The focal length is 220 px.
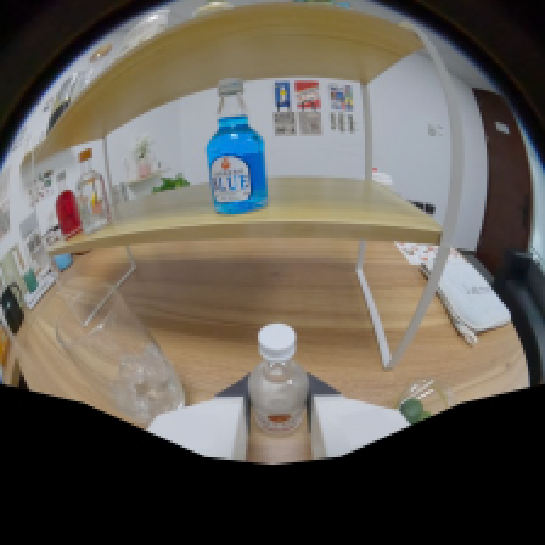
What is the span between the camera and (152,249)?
0.496 metres

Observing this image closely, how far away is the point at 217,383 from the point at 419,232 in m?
0.223

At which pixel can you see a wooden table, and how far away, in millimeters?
(244, 293), 323 millimeters

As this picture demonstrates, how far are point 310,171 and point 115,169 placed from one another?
157.0cm

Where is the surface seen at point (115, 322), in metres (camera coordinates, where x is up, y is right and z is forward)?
(-0.027, -0.088, 0.093)

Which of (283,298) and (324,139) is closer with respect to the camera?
(283,298)

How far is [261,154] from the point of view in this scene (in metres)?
0.122

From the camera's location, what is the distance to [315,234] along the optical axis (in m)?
0.120

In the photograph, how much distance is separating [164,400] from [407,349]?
258 millimetres

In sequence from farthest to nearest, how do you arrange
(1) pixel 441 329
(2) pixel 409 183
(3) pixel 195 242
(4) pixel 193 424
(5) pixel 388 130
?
(2) pixel 409 183 > (5) pixel 388 130 > (3) pixel 195 242 > (1) pixel 441 329 > (4) pixel 193 424

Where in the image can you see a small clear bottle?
[278, 392]

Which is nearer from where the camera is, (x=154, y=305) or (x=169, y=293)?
(x=154, y=305)

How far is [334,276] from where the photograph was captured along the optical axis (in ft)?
1.134

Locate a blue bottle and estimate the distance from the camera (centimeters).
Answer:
[237,152], 11.2 centimeters

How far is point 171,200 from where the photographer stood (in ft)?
0.710

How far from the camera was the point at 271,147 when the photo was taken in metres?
1.632

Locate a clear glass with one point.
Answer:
(122, 354)

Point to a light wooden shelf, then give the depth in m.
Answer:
[268,212], 0.133 m

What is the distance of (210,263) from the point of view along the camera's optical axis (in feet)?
1.335

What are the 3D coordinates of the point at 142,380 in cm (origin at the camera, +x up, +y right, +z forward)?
(-7.0, -8.5, 10.6)

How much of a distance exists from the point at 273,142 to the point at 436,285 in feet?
6.196

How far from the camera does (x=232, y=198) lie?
0.127 m
